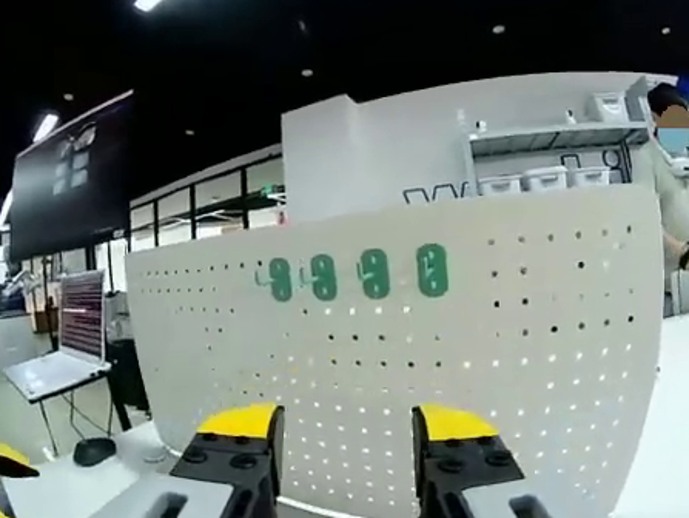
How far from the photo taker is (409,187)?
110.24 inches

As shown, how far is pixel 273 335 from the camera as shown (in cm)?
34.0

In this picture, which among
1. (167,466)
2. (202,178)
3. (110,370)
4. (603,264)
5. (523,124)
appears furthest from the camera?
(202,178)

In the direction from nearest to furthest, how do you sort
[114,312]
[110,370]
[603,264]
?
[603,264] < [110,370] < [114,312]

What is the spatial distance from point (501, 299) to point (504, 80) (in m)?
2.97

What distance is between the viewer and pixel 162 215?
481.7 centimetres

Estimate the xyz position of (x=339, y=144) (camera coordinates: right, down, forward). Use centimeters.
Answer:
(-4.1, -104.5, 284.9)

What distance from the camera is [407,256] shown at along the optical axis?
0.28 meters

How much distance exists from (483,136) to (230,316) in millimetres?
2135

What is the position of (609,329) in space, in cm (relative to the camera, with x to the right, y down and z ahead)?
(22.7, 6.1, 20.6)

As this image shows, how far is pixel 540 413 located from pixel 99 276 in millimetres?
918

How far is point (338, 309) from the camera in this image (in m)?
0.31

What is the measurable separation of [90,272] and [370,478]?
0.84 metres

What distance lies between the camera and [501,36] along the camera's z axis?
1963 mm

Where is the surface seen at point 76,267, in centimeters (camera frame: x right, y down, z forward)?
(-361.9, 13.0, 330.8)

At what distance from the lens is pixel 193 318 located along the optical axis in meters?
0.40

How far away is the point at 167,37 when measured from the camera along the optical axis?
1.82 m

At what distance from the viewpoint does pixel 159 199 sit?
15.937 ft

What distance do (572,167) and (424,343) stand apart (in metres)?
2.84

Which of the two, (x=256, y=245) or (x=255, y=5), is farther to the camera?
(x=255, y=5)

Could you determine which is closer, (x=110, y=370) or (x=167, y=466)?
(x=167, y=466)

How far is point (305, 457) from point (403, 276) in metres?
0.25

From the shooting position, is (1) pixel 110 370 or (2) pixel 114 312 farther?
(2) pixel 114 312
